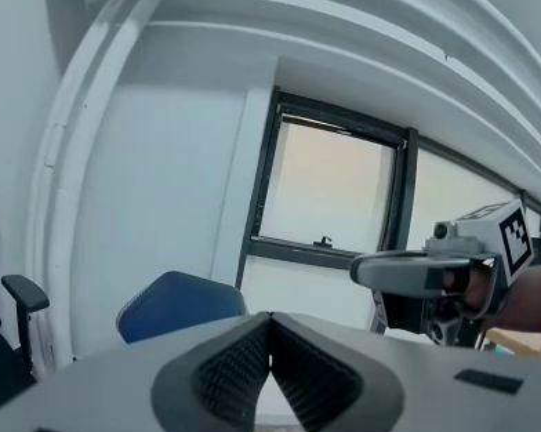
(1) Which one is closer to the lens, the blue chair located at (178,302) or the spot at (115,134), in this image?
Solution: The blue chair located at (178,302)
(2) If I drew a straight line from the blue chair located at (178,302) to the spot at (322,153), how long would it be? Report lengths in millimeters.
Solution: ~1058 mm
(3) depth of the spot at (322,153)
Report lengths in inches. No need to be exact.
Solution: ~47 in
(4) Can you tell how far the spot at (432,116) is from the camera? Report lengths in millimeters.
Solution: ~956 mm
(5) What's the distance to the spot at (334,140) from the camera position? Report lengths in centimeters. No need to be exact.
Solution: ~119 cm
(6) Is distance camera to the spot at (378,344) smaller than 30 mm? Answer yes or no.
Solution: No
